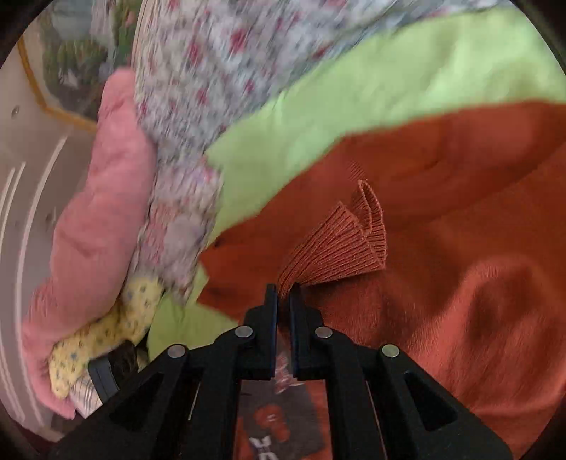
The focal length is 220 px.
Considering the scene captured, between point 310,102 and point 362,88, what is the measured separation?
0.258 ft

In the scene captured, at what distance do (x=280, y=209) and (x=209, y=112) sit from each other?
333mm

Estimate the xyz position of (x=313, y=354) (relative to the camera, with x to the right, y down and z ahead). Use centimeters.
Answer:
(1.1, 4.2, 6.9)

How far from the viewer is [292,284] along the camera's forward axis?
4.36 inches

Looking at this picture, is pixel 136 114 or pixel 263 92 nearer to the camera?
pixel 263 92

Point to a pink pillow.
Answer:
[95,219]

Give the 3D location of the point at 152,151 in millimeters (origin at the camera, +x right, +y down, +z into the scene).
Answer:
(-365, -239, 503)

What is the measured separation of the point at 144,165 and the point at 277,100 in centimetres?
41.2

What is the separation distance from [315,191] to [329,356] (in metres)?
0.139

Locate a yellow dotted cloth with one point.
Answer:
[105, 329]

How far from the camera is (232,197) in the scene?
1.040 feet

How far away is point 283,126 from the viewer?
0.286 m

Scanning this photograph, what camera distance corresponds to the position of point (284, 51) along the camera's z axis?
9.29 inches

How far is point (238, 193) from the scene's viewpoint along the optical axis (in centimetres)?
30.9

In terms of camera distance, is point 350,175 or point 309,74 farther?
point 309,74

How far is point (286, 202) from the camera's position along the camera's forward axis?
0.197 meters

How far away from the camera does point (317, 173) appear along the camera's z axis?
0.616ft

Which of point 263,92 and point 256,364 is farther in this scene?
point 263,92

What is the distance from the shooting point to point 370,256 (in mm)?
110
